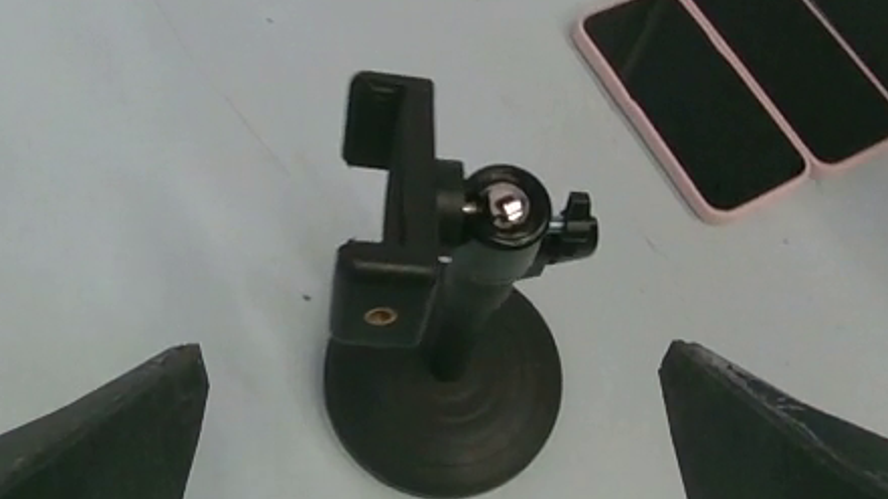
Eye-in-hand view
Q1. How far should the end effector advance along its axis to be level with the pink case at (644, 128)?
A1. About 25.7 centimetres, forward only.

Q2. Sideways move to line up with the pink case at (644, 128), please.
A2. Looks like 11.7 centimetres right.

